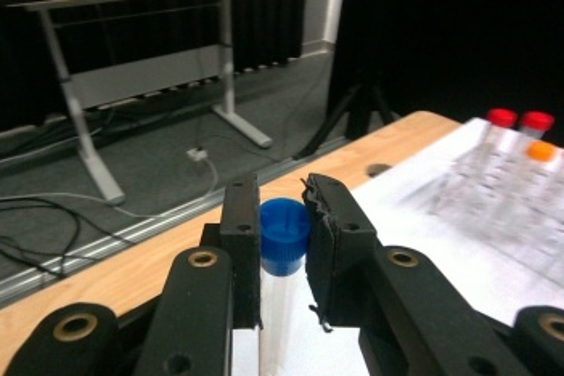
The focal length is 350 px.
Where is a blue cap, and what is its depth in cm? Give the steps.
Position in the image: (283, 233)
Opposite edges: (285, 198), (285, 275)
Span in pixels = 275 − 198 = 77 px
True span ≈ 2.2 cm
Depth = focal length × true span / span in pixels = 350 × 2.2 / 77 = 10.0 cm
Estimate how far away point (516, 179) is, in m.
0.362
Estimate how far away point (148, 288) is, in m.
0.362
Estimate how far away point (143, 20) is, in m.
1.774
